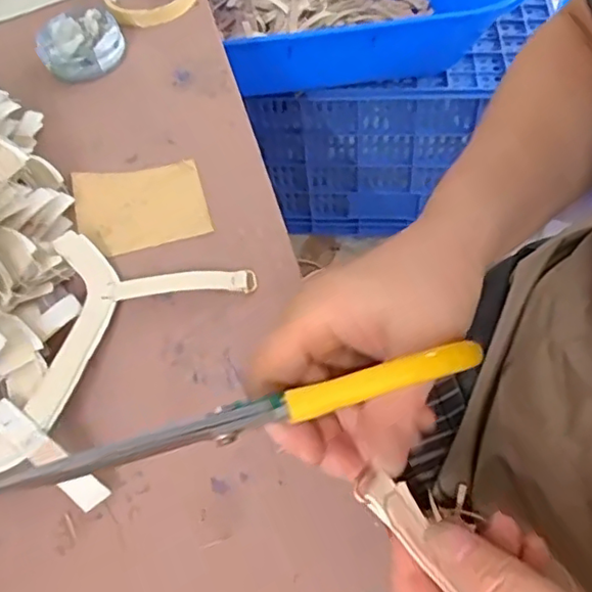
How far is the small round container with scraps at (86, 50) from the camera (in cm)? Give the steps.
Endpoints: (36, 45), (126, 45)
Real span: about 8.0 cm
Apparent span = 126 - 36 = 90 px
Focal length: about 610 px
Distance from the camera = focal length * real span / apparent span = 610 * 8.0 / 90 = 54.2 cm
